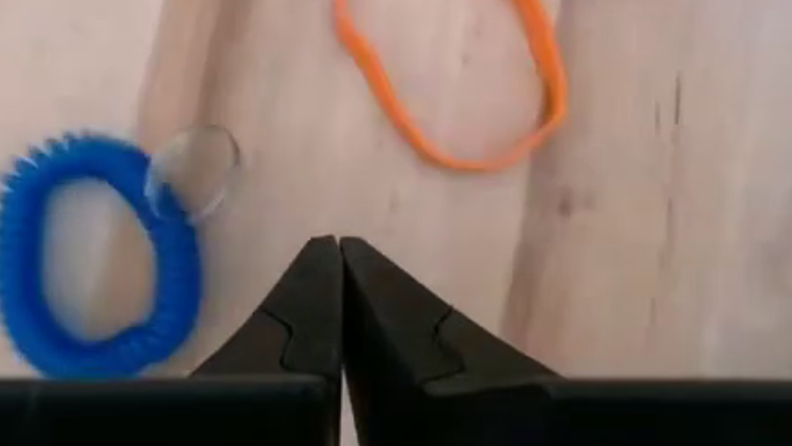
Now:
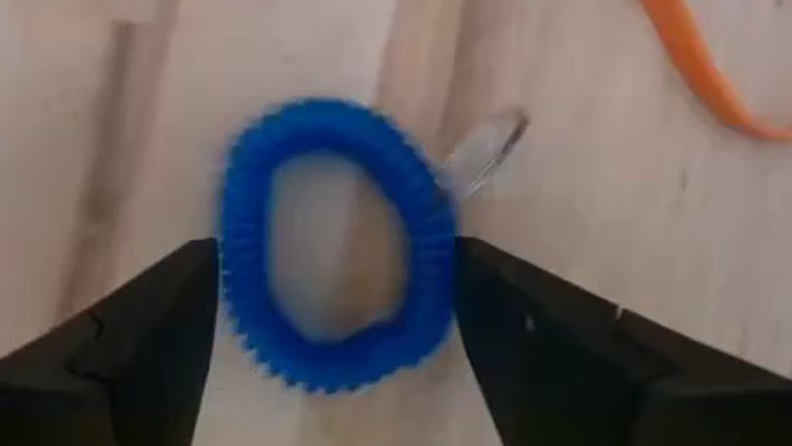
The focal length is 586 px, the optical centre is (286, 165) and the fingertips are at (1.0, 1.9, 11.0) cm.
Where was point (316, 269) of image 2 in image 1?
[82, 277]
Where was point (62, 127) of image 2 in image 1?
out of view
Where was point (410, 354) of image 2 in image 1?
[159, 352]
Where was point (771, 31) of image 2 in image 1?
[458, 83]
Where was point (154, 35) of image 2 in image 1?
out of view
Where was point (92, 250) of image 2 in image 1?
out of view
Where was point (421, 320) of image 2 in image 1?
[161, 319]
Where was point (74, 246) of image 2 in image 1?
out of view
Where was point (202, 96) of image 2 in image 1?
out of view
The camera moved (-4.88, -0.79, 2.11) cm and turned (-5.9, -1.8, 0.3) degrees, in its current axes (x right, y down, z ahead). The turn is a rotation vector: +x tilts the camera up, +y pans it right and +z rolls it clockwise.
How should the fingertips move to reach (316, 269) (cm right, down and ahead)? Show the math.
Match in image 1: (82, 277)
Lens distortion: small
Corrected for the turn = (82, 277) rotated by (5.9, 1.8, -0.3) degrees = (106, 216)
Shift in x = 106 - 316 = -210 px
Pixels from centre = 106 - 286 = -180 px
Depth = (focal length * move right - pixels from centre * move ahead) / shift = (586 * (-4.88) - (-180) * 2.11) / (-210) = (-2859.68 - (-379.8)) / (-210) = -2479.88 / (-210) = 11.8 cm
Right of the camera = (x - centre x) * depth / focal length = (316 - 286) * 11.8 / 586 = 0.6 cm
Down from the camera = (y - centre y) * depth / focal length = (269 - 165) * 11.8 / 586 = 2.1 cm
From the fingertips = (right, down, depth) - fingertips = (0.6, 2.1, 11.8) - (1.0, 1.9, 11.0) = (-0.4, 0.2, 0.8) cm
Between the fingers? maybe
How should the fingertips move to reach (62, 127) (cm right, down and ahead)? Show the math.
Match in image 1: out of view, so can't triangulate
Depth by eye ≈ 11.8 cm
Right of the camera = (x - centre x) * depth / focal length = (62 - 286) * 11.8 / 586 = -4.5 cm
Down from the camera = (y - centre y) * depth / focal length = (127 - 165) * 11.8 / 586 = -0.8 cm
From the fingertips = (right, down, depth) - fingertips = (-4.5, -0.8, 11.8) - (1.0, 1.9, 11.0) = (-5.5, -2.7, 0.8) cm
Between the fingers? no
